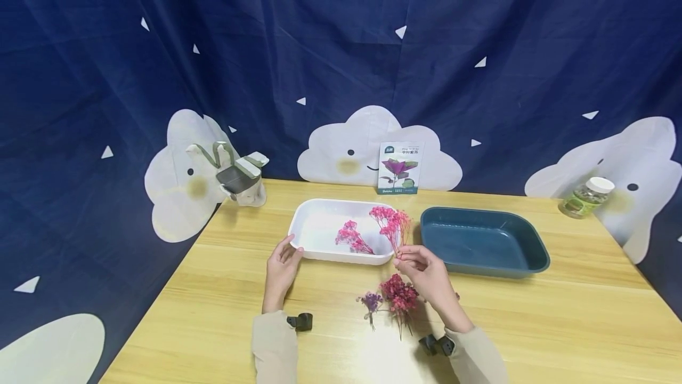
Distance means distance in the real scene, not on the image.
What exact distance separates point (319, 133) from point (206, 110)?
1.025 ft

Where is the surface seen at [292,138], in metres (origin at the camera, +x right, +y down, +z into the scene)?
(-0.138, -0.161, 0.675)

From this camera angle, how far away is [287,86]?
582mm

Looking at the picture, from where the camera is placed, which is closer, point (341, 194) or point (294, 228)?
point (294, 228)

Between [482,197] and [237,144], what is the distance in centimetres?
71.5

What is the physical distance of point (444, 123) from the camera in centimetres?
60.0

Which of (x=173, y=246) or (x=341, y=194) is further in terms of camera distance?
(x=341, y=194)

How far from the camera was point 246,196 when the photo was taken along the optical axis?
0.643m

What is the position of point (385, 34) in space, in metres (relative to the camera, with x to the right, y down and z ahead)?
(0.079, -0.332, 0.476)

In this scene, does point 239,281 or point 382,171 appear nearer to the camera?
point 239,281

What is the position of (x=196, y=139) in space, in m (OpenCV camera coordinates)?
(-0.348, -0.138, 0.590)

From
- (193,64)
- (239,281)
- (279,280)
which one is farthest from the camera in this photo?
(193,64)

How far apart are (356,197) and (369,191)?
5.4 centimetres

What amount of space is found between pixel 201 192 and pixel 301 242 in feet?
0.971

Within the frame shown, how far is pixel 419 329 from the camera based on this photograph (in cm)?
45.6

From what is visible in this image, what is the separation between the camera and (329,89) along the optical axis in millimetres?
580

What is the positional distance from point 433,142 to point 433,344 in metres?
0.482

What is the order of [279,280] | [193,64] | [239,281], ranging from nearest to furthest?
[279,280] → [239,281] → [193,64]

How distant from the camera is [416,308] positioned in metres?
0.466

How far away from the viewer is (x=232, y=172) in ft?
1.972

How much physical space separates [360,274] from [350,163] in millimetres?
326

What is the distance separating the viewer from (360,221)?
2.098ft

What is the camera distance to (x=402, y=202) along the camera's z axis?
27.64 inches
